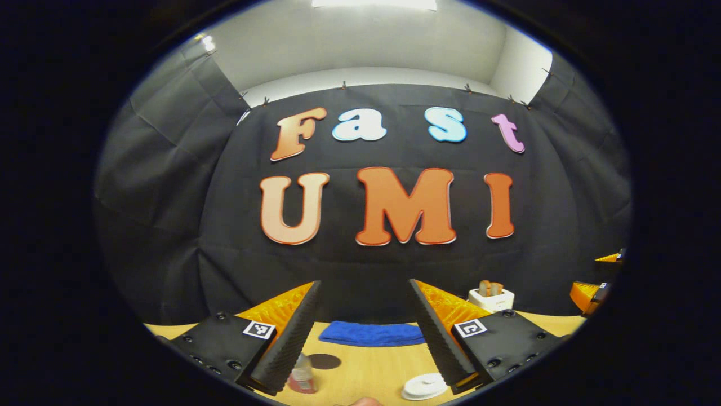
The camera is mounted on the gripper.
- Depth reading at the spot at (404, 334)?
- ~40.5 centimetres
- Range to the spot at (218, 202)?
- ~63.7 centimetres
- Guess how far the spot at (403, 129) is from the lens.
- ~69.3 centimetres
